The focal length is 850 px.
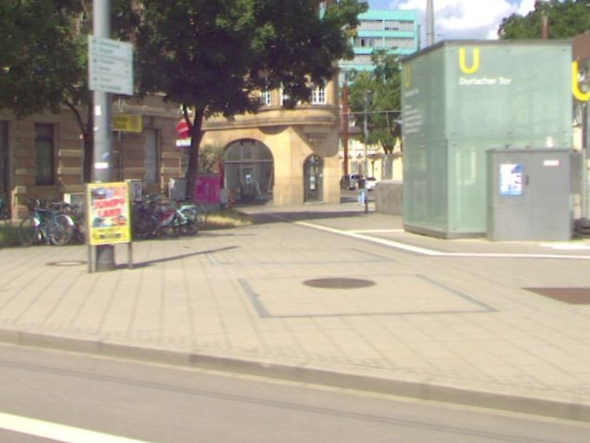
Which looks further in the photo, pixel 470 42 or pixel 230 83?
pixel 230 83

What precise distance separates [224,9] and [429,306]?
62.4 ft

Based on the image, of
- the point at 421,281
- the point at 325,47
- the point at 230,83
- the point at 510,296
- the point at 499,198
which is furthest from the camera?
the point at 325,47

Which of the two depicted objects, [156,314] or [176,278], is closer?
[156,314]

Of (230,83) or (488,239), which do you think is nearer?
(488,239)

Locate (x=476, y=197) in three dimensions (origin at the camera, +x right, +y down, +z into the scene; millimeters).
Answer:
(3849, -522, 18742)

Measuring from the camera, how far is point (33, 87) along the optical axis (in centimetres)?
2230

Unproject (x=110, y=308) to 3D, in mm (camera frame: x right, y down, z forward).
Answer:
(-2020, 902, 9133)

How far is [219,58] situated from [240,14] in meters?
1.46

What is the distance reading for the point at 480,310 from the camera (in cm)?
910

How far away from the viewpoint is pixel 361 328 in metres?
8.09

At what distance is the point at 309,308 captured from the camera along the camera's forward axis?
30.2 ft

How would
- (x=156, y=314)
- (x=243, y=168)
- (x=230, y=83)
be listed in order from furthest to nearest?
1. (x=243, y=168)
2. (x=230, y=83)
3. (x=156, y=314)

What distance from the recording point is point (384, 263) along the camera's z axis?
43.2 ft

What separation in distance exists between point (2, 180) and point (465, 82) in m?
18.7

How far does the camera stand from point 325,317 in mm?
8626

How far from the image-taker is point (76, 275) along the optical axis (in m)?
11.8

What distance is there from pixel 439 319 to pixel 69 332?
360 cm

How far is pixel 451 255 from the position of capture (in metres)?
14.5

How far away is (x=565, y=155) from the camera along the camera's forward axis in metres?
17.8

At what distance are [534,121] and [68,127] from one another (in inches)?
798

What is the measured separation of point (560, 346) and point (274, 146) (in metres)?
42.1

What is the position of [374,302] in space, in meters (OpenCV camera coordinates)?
(0.85, 0.85, 9.55)
